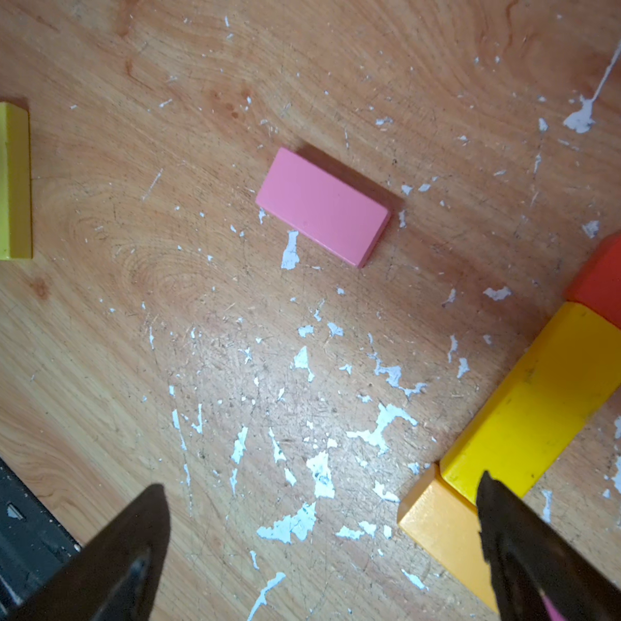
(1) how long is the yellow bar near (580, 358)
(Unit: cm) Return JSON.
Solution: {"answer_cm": 8.9}
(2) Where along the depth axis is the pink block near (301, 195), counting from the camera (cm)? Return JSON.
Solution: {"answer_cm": 16.5}
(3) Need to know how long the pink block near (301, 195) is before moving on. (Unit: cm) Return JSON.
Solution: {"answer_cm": 6.1}
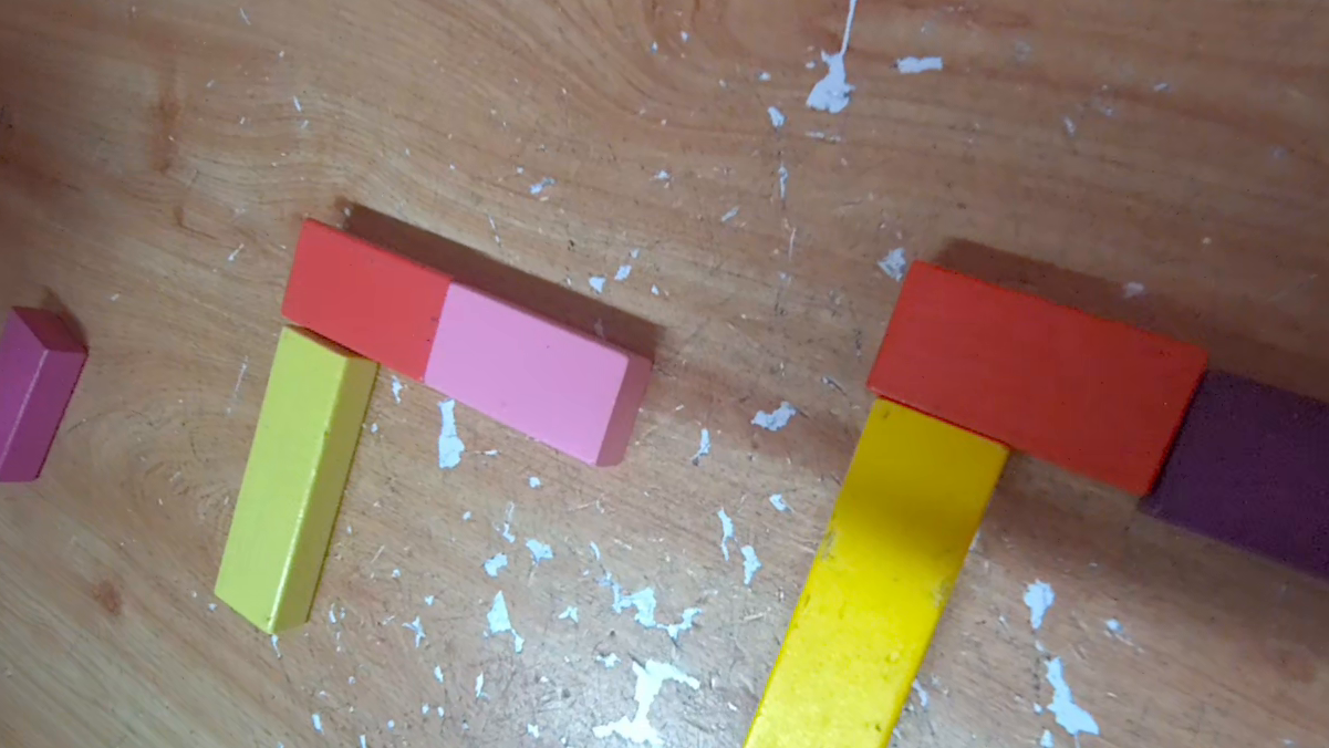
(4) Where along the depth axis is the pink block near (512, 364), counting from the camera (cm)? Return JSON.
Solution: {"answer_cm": 20.2}
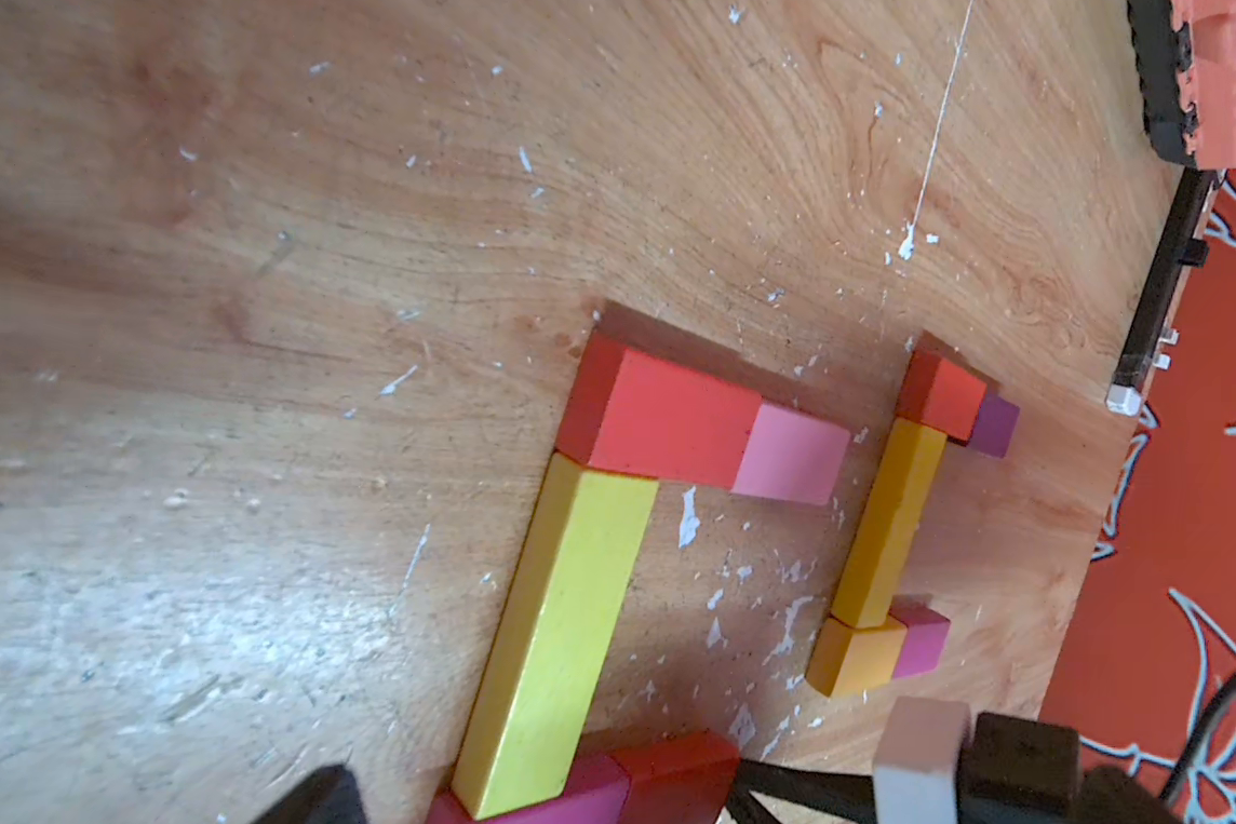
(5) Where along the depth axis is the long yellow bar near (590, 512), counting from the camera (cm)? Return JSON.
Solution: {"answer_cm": 18.7}
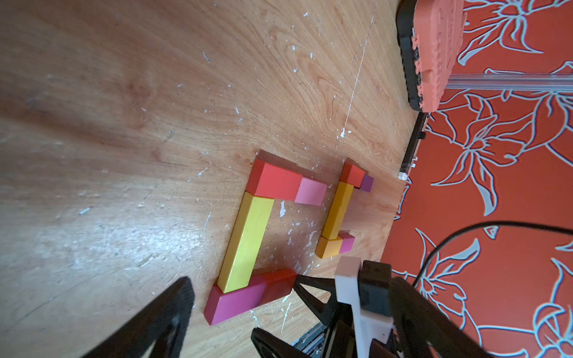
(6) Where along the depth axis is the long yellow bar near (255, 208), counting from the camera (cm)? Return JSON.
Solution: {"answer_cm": 18.6}
